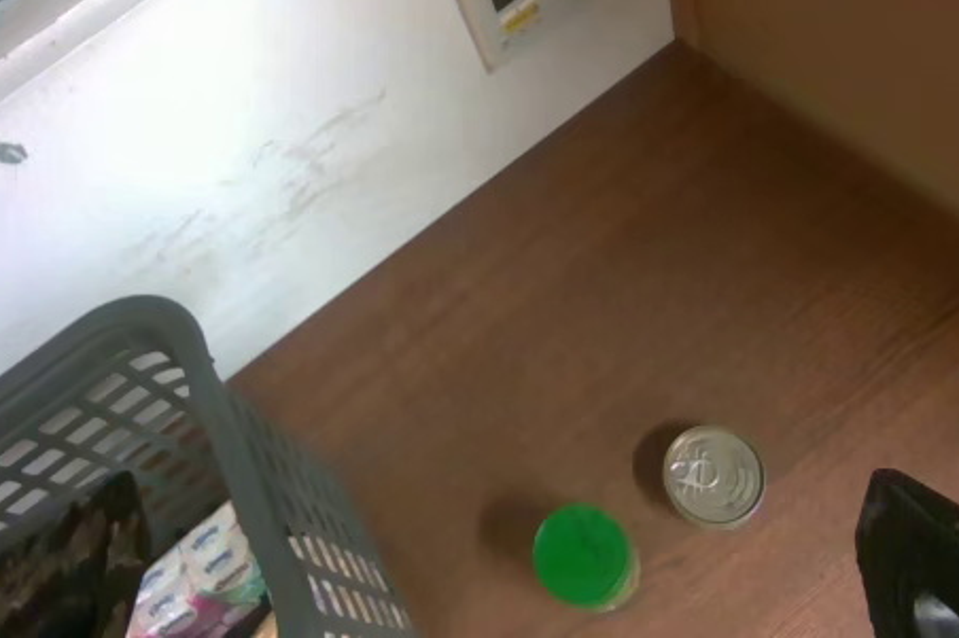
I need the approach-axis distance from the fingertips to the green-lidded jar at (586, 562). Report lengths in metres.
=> 0.269
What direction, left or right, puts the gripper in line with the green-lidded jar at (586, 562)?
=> right
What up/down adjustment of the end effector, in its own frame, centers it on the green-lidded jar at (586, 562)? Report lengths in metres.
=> 0.318 down
